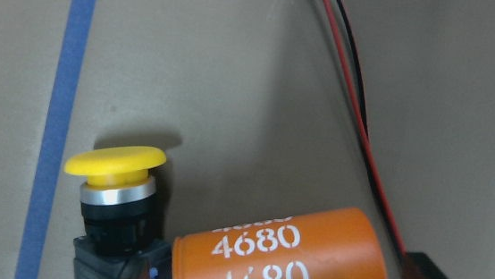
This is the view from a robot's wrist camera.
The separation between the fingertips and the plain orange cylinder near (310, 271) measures 15 millimetres.
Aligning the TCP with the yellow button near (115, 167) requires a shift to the left.
